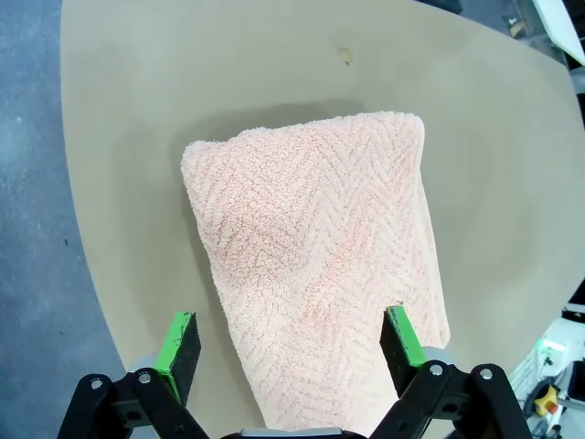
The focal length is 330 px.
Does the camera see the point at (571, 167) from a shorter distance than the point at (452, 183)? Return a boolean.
false
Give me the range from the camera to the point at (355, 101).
30.0 centimetres
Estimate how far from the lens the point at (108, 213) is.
21.1 centimetres
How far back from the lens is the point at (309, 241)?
20.7 centimetres
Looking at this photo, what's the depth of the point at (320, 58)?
28.4 centimetres
